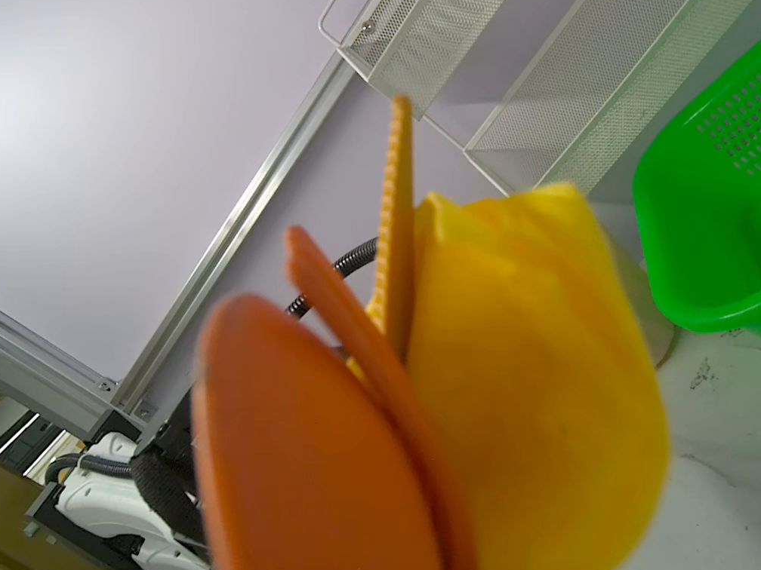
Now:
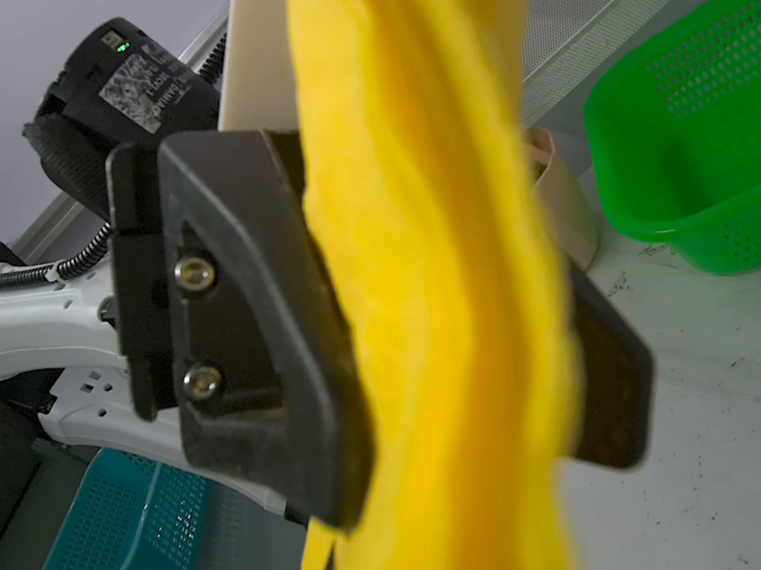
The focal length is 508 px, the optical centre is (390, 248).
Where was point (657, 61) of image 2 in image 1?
[706, 120]
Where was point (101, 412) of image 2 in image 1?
[168, 549]
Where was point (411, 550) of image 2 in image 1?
moved
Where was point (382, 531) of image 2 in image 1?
moved
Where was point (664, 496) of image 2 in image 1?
out of view
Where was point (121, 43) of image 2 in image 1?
moved
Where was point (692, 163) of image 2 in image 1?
out of view
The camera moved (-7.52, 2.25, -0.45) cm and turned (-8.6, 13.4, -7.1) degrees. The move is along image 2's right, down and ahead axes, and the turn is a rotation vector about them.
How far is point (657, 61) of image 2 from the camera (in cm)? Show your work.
In image 1: (706, 120)
Lens distortion: small, but non-square pixels can throw off triangulation
Depth ≈ 51.7 cm
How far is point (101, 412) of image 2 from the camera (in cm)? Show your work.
In image 1: (168, 549)
Lens distortion: small, but non-square pixels can throw off triangulation
Depth ≈ 38.6 cm
